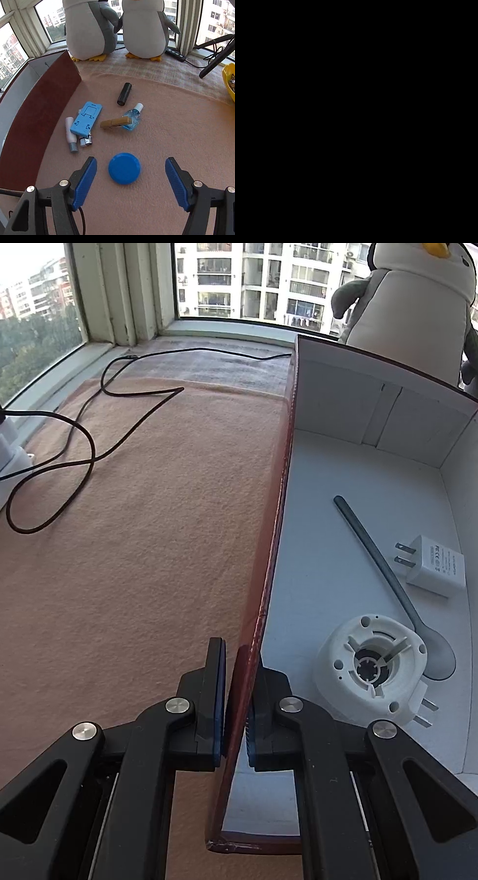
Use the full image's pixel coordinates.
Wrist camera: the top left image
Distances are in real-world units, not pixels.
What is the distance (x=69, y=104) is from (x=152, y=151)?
0.704 ft

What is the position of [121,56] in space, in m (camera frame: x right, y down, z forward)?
(0.008, -0.191, 0.351)

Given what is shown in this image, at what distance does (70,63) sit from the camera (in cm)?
25.9

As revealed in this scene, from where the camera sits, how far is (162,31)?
235 millimetres

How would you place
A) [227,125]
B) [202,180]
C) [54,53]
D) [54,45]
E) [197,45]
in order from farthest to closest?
[54,45], [197,45], [54,53], [227,125], [202,180]

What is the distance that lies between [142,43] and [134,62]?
6.1cm

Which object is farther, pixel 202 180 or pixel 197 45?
pixel 197 45

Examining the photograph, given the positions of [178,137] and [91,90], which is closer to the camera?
[178,137]

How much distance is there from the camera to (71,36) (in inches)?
12.12

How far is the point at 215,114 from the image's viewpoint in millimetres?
198

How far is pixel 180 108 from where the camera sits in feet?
0.724

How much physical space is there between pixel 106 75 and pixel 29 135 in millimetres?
228

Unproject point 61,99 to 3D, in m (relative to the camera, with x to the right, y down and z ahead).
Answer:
(-0.129, -0.044, 0.261)

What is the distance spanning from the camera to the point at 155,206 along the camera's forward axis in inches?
5.72

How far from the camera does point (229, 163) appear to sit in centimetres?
14.4

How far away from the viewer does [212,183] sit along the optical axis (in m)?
0.138

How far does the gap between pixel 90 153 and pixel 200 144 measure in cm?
19.7
